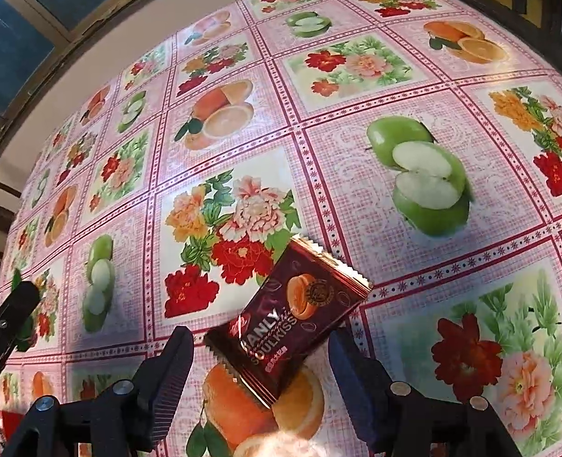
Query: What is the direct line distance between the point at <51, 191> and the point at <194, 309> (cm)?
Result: ~37.2 centimeters.
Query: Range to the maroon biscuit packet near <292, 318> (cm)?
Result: ~12.2 centimeters.
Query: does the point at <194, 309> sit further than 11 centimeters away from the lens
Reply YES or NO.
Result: YES.
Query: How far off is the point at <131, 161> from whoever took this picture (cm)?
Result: ~25.3 centimeters.
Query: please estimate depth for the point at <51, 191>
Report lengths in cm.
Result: ~33.4 centimeters.
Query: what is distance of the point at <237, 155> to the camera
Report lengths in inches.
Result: ~7.7 inches.
